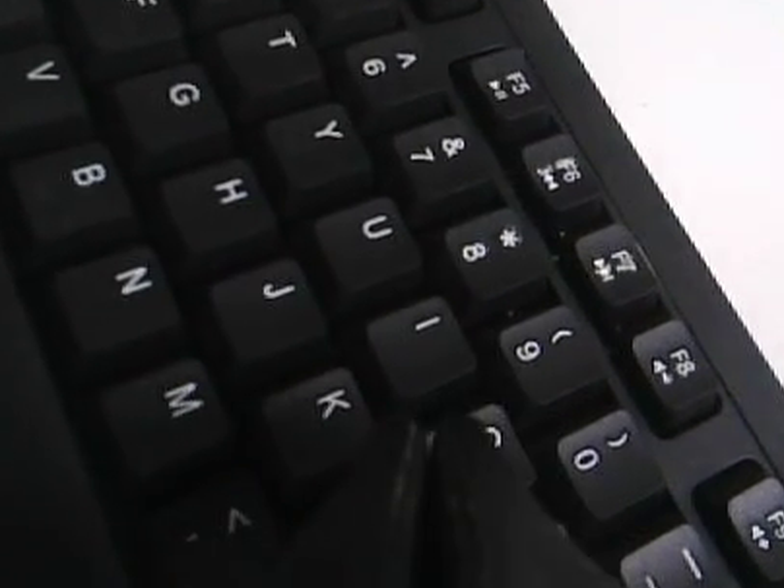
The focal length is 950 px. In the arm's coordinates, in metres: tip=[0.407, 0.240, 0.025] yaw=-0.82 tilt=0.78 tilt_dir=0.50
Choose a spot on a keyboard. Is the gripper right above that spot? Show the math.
Keyboard: at (185, 96)
Where the gripper would land: (393, 553)
Error right in the image ≈ -0.037 m
Error up in the image ≈ 0.070 m
Image right, in the arm's axes = (cos(yaw), sin(yaw)) = (cos(-0.82), sin(-0.82)) = (0.682, -0.731)
Image up, in the arm's axes = (-sin(yaw), cos(yaw)) = (0.731, 0.682)
Move = error right × image right + error up × image up = -0.037 × (0.682, -0.731) + 0.070 × (0.731, 0.682) = (0.026, 0.075) m
Goal = tip + move = (0.407, 0.240) + (0.026, 0.075) = (0.433, 0.315) m
Length of the move = √(0.026² + 0.075²) = 0.079 m
Lined up (within 0.02 m)? 0.079 ≥ 0.02, so no
